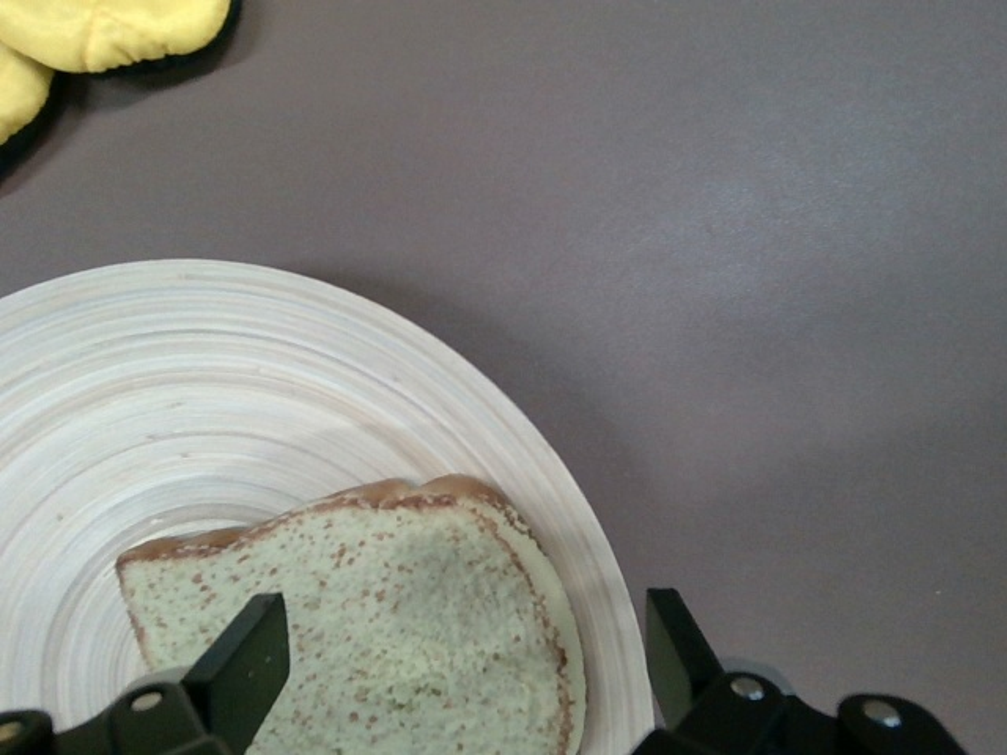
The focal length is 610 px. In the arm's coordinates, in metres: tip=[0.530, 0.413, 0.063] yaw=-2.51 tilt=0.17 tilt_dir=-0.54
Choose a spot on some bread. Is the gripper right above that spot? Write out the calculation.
Bread: at (435, 644)
Where the gripper would land: (475, 582)
Error right in the image ≈ -0.013 m
Error up in the image ≈ -0.019 m
Image right, in the arm's axes = (cos(yaw), sin(yaw)) = (cos(-2.51), sin(-2.51)) = (-0.807, -0.590)
Image up, in the arm's axes = (-sin(yaw), cos(yaw)) = (0.590, -0.807)
Move = error right × image right + error up × image up = -0.013 × (-0.807, -0.590) + (-0.019) × (0.590, -0.807) = (-0.001, 0.023) m
Target = tip + move = (0.530, 0.413) + (-0.001, 0.023) = (0.529, 0.436) m
Distance to move = √((-0.001)² + 0.023²) = 0.023 m
Lined up (within 0.02 m)? 0.023 ≥ 0.02, so no
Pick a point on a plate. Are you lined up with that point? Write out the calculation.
Plate: at (183, 394)
Where the gripper would land: (475, 582)
Error right in the image ≈ -0.100 m
Error up in the image ≈ 0.057 m
Image right, in the arm's axes = (cos(yaw), sin(yaw)) = (cos(-2.51), sin(-2.51)) = (-0.807, -0.590)
Image up, in the arm's axes = (-sin(yaw), cos(yaw)) = (0.590, -0.807)
Move = error right × image right + error up × image up = -0.100 × (-0.807, -0.590) + 0.057 × (0.590, -0.807) = (0.114, 0.013) m
Target = tip + move = (0.530, 0.413) + (0.114, 0.013) = (0.644, 0.426) m
Distance to move = √(0.114² + 0.013²) = 0.115 m
Lined up (within 0.02 m)? 0.115 ≥ 0.02, so no
